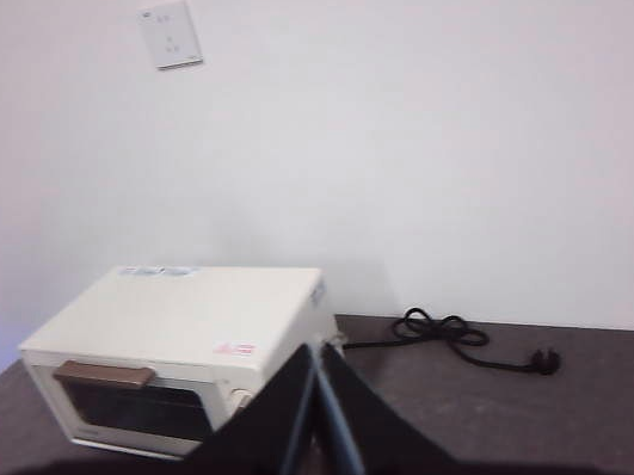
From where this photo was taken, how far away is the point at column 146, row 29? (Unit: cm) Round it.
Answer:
82 centimeters
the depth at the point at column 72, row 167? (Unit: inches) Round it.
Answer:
40 inches
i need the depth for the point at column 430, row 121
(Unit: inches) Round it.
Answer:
29 inches
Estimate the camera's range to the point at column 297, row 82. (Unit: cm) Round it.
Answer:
78 centimeters
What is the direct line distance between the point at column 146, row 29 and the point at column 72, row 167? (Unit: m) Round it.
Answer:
0.34 meters
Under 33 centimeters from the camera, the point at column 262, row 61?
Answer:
no
